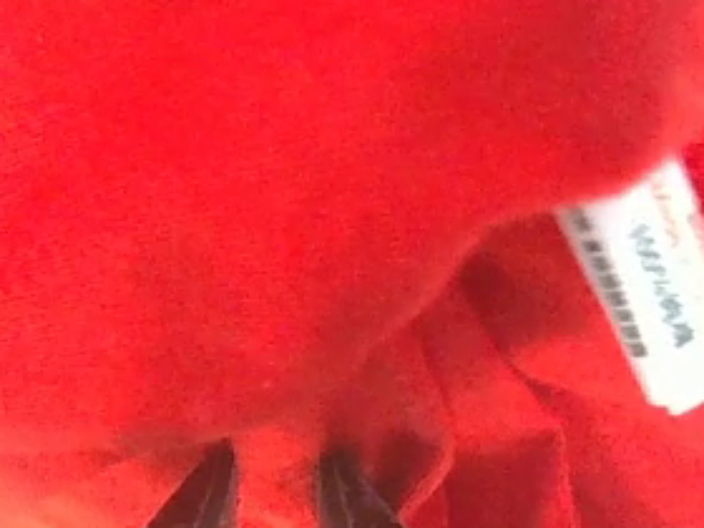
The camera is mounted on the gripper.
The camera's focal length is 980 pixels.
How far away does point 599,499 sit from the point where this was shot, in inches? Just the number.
5.6
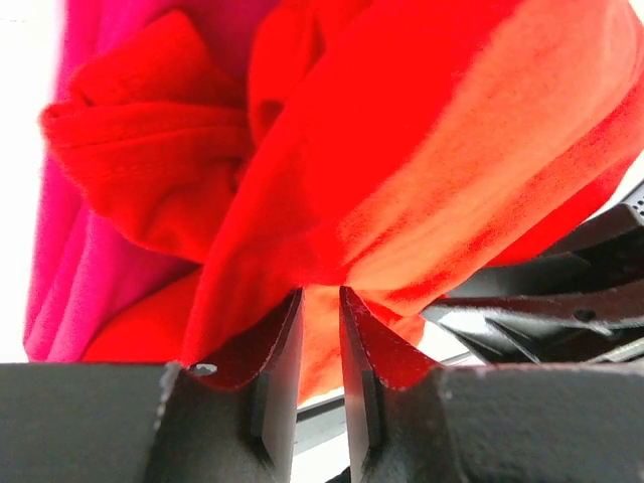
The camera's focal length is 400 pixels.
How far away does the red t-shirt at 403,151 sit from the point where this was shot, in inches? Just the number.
4.5
